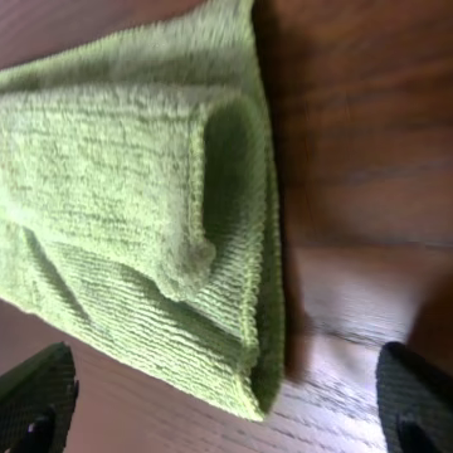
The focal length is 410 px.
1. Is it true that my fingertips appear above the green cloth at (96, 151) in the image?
No.
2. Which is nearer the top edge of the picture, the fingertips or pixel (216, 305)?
Pixel (216, 305).
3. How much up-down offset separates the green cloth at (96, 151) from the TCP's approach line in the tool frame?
Up: 1.4 inches.
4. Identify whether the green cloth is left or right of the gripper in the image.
Left.
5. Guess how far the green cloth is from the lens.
5.7 inches.
